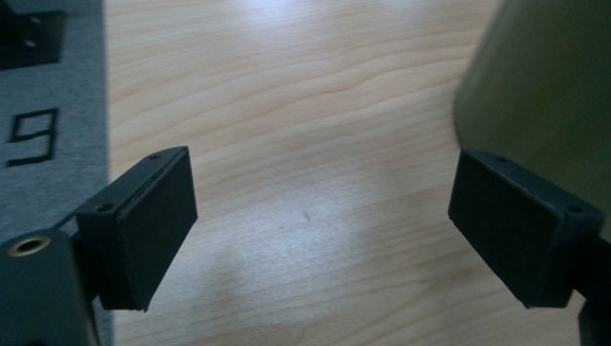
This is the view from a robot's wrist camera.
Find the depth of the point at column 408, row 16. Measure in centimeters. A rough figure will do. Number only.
21
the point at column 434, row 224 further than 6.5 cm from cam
Yes.
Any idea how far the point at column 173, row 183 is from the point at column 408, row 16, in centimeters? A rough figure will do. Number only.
20
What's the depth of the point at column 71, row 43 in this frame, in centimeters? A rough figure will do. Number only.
113
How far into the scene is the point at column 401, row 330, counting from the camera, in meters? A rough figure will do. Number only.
0.11
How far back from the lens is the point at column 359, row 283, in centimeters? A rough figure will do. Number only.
12
